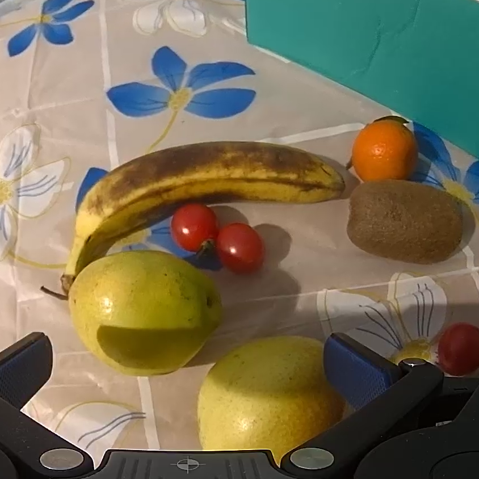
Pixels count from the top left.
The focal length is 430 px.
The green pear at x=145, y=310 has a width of 61 mm.
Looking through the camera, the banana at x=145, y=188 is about 232 mm away.
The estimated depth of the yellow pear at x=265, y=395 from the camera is 154 mm.
